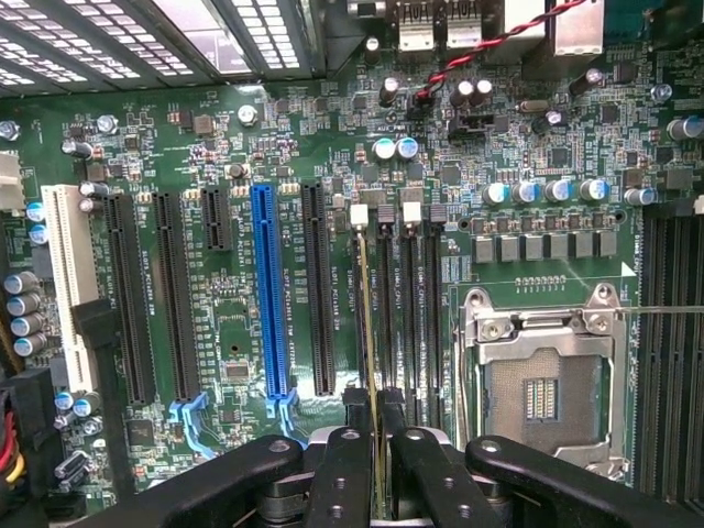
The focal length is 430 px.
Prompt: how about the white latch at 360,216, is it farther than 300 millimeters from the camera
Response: Nope.

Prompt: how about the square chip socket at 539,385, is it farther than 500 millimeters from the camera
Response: Nope.

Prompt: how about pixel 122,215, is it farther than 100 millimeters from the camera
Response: Yep.

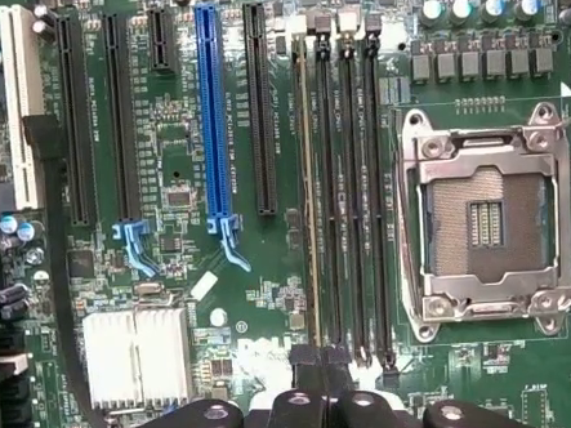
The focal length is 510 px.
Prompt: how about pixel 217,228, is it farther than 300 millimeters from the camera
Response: Nope.

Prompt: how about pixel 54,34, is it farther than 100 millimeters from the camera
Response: Yep.

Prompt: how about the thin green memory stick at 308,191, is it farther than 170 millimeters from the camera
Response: Yep.

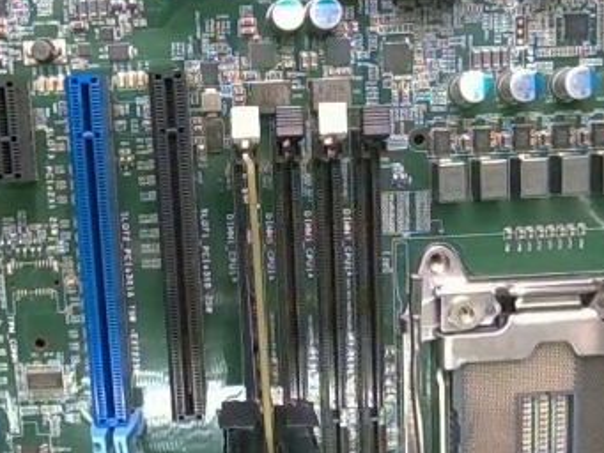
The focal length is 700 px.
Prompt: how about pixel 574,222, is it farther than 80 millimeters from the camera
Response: Yep.

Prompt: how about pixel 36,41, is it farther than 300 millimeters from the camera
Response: Nope.

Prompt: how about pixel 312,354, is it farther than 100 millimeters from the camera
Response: Yep.

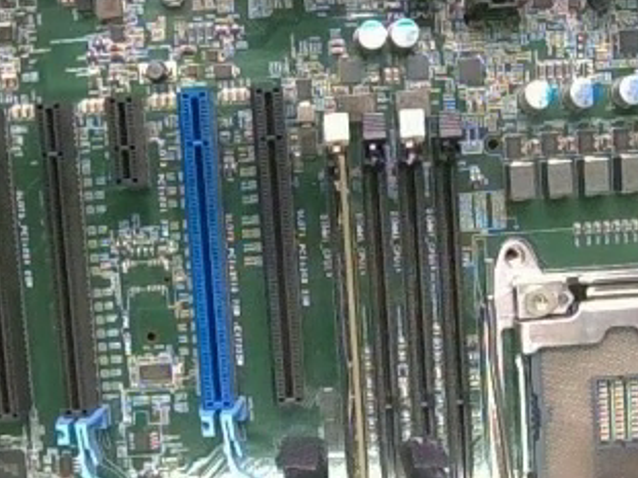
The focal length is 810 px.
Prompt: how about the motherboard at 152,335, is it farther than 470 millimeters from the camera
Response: Nope.

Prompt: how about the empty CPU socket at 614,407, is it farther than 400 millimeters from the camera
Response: Nope.

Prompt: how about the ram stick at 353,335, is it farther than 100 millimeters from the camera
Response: Yep.

